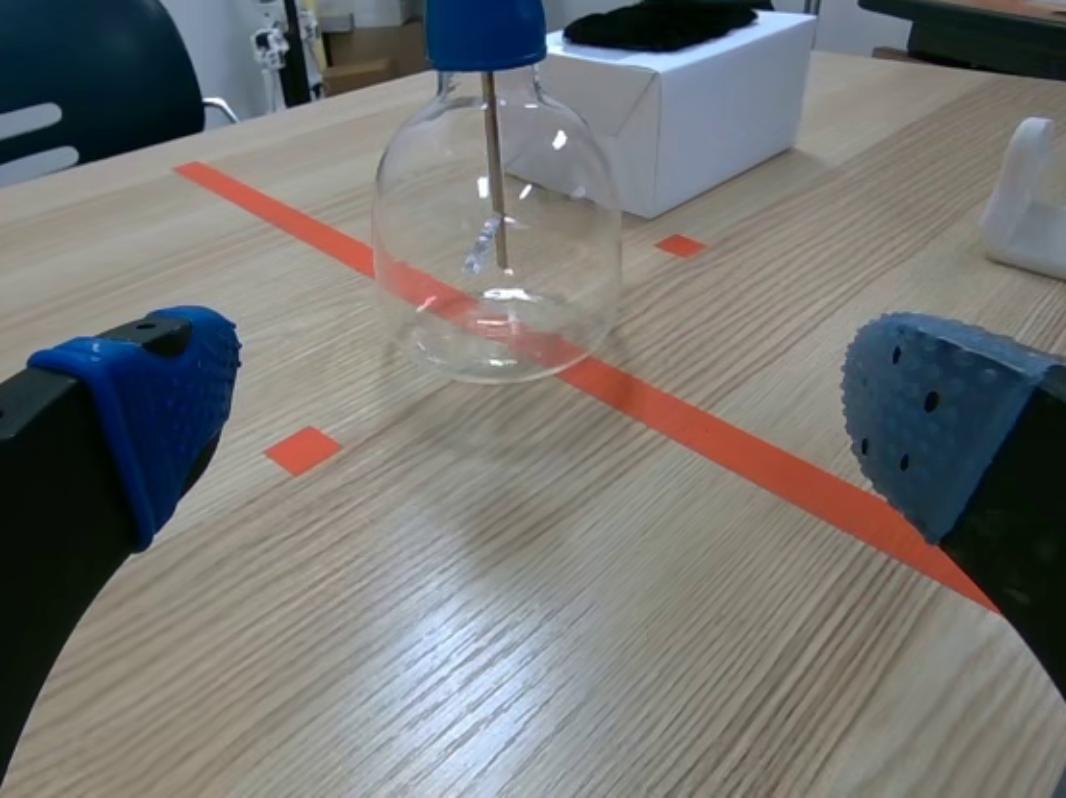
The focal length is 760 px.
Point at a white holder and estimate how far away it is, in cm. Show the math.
Location: (1028, 231)
Edges: (1030, 120), (1030, 270)
Span in the image = 270 − 120 = 150 px
True span ≈ 6.5 cm
Depth = focal length × true span ÷ span in the image = 760 × 6.5 ÷ 150 = 32.9 cm
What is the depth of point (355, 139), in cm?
54.7
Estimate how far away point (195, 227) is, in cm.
42.3
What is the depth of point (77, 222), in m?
0.441
